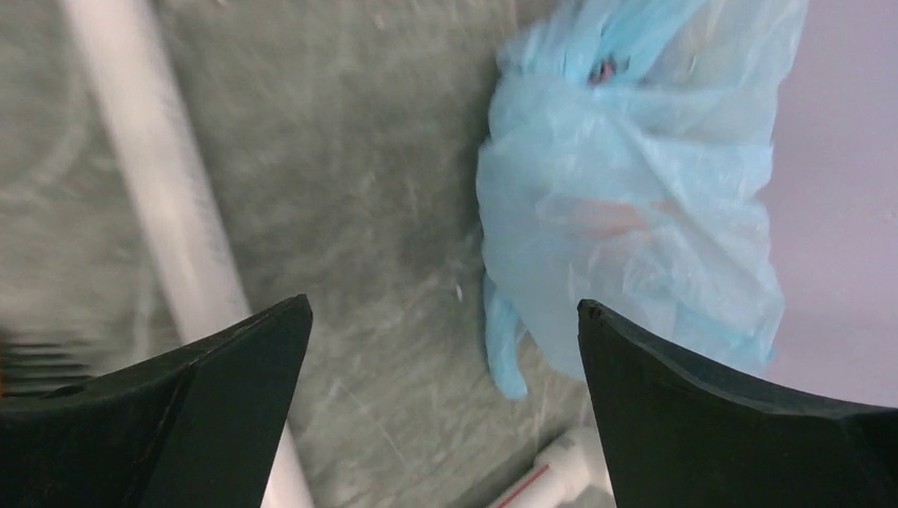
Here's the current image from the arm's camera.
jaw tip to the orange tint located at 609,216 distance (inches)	4.0
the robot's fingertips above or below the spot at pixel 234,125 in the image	below
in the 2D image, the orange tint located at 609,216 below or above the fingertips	above
